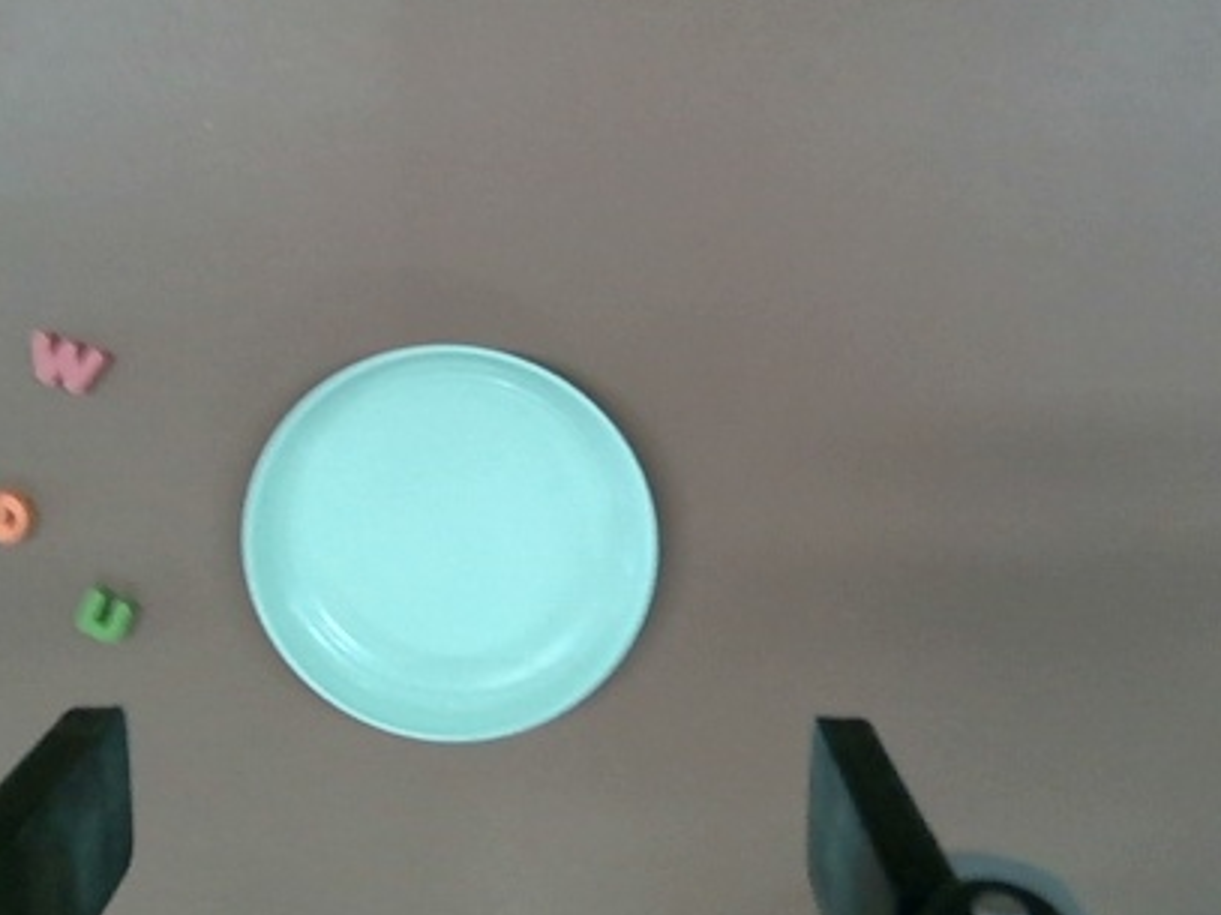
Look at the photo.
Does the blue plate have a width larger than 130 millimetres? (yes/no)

yes

